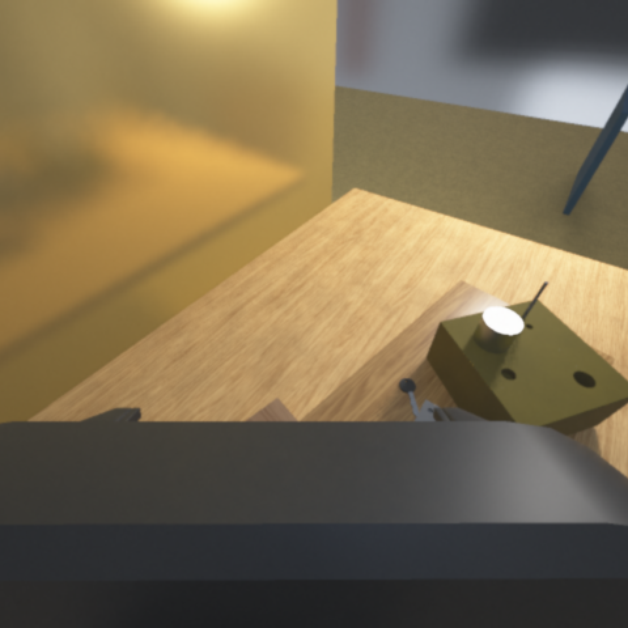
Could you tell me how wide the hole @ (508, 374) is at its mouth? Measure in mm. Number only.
15
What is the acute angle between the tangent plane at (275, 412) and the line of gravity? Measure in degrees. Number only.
90
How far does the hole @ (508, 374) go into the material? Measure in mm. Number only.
8
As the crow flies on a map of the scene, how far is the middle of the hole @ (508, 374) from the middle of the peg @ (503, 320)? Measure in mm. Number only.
46
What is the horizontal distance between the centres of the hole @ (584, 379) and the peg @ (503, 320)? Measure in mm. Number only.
93
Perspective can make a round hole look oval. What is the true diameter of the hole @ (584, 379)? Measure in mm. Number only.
20
